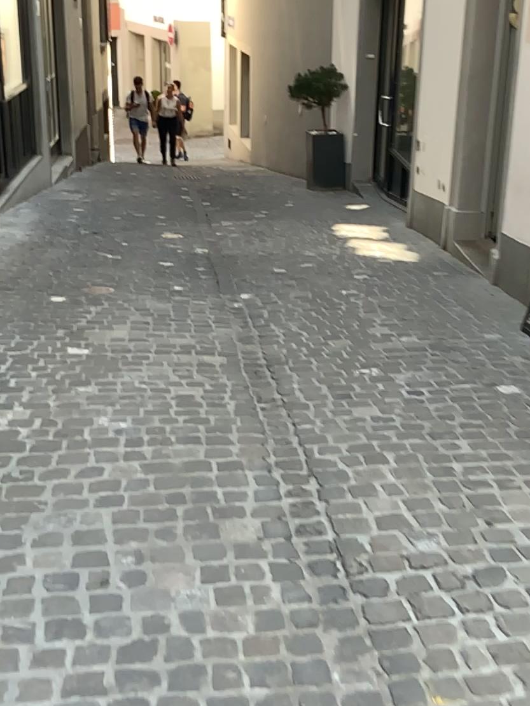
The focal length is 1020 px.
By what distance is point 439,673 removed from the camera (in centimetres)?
224

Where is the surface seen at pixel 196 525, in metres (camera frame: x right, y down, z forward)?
(-0.19, 0.48, 2.87)

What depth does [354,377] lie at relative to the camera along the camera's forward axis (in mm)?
4199

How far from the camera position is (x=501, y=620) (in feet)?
7.90

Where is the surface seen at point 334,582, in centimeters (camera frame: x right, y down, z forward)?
(18, 58, 259)

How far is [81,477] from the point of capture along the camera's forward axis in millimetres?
3166

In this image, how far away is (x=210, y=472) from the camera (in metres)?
3.21

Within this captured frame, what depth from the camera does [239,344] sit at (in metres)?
4.67

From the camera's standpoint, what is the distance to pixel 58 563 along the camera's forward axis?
2.67 meters

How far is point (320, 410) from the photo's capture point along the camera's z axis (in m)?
3.79

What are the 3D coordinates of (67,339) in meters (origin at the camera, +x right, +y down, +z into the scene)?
(-0.90, -0.06, 4.69)

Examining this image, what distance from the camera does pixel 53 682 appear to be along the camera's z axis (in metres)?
2.21
